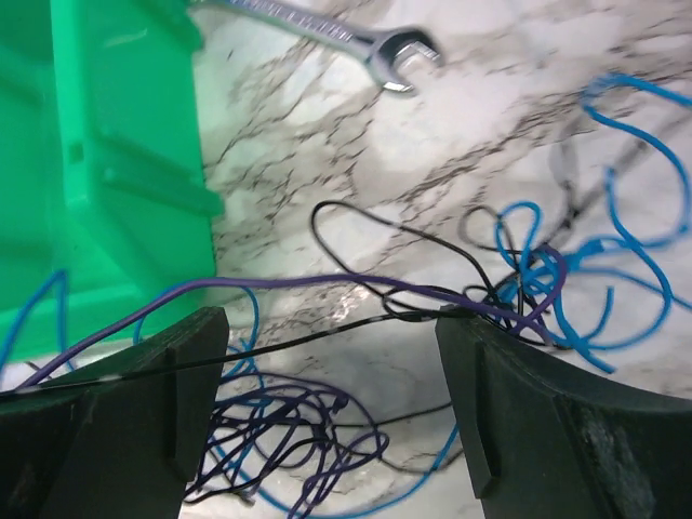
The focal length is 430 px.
**Question:** State the lateral offset of the green bin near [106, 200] with respect to the gripper tips. Answer in a sentence.
**Answer:** To line the gripper up with the green bin, it needs to move 7.3 cm to the left.

**Question:** State the lateral offset of the silver wrench with respect to the gripper tips. Answer in a sentence.
**Answer:** To line the gripper up with the silver wrench, it needs to move 2.1 cm to the right.

**Question:** How far ahead of your fingertips is the silver wrench, counting only the way the gripper faces? Answer in a sentence.
**Answer:** In the gripper's forward direction, the gap from the tips to the silver wrench measures 11.0 cm.

**Question:** Tell me the along-axis distance from the gripper's tips to the green bin. Answer in a sentence.
**Answer:** Measured along the approach axis, the fingertips are short of the green bin by 2.4 cm.

